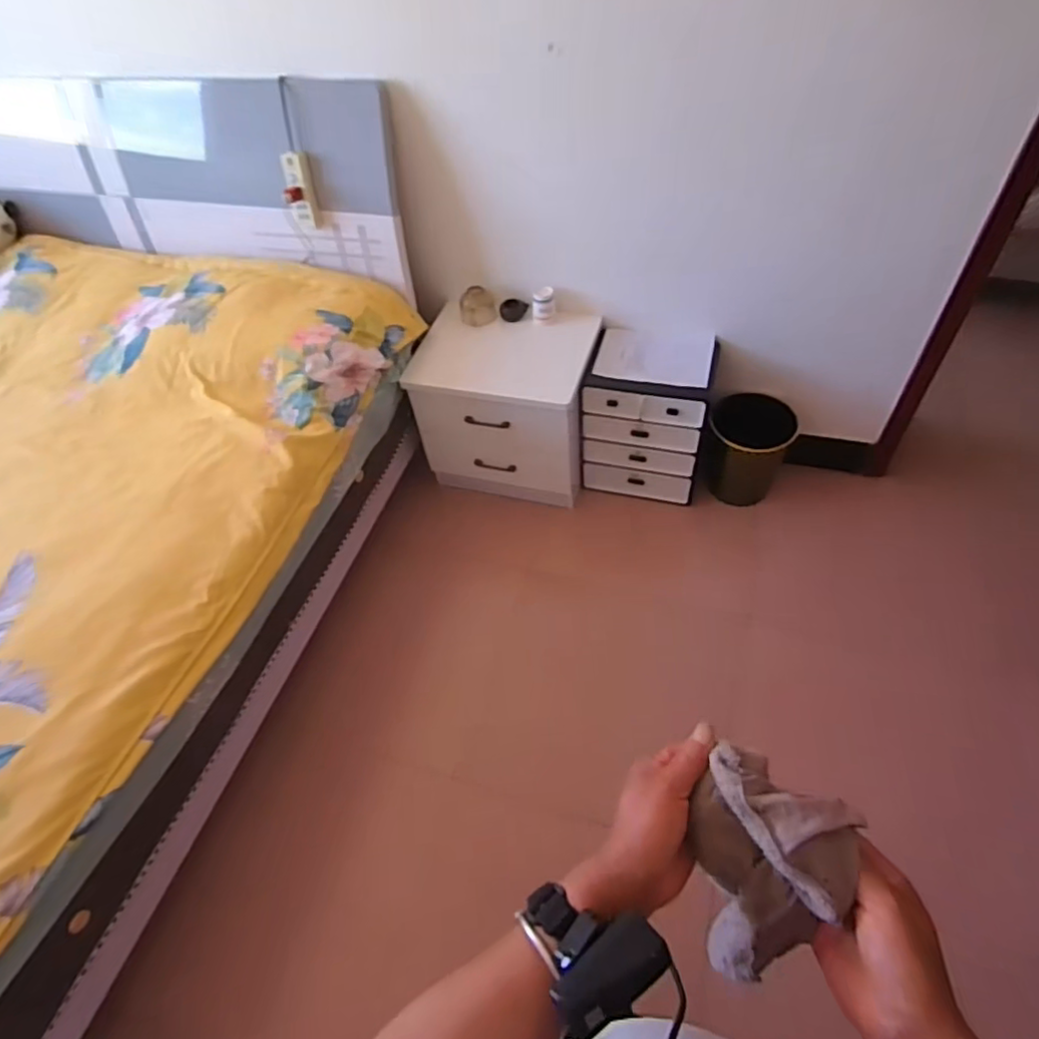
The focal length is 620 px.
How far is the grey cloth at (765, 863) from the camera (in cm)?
43.9
